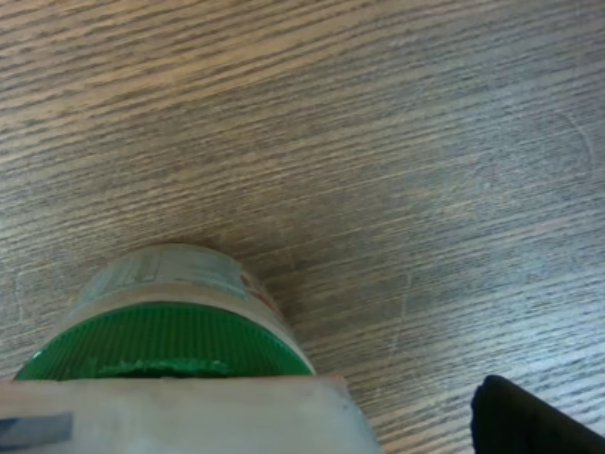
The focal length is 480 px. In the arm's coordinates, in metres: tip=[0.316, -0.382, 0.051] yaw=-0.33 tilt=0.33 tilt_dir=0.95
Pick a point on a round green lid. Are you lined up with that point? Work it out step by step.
Round green lid: at (151, 339)
Where the gripper would land: (219, 315)
Offset right in the image ≈ -0.015 m
Offset up in the image ≈ 0.019 m, ignoring height (the point only appears below the landing spot because of the viewpoint)
Image right, in the arm's axes = (cos(yaw), sin(yaw)) = (cos(-0.33), sin(-0.33)) = (0.946, -0.324)
Image up, in the arm's axes = (-sin(yaw), cos(yaw)) = (0.324, 0.946)
Move = offset right · image right + offset up · image up = -0.015 · (0.946, -0.324) + 0.019 · (0.324, 0.946) = (-0.008, 0.023) m
New position = tip + move = (0.316, -0.382) + (-0.008, 0.023) = (0.308, -0.359) m
Length of the move = √((-0.008)² + 0.023²) = 0.024 m
Lined up (within 0.02 m)? 0.024 ≥ 0.02, so no
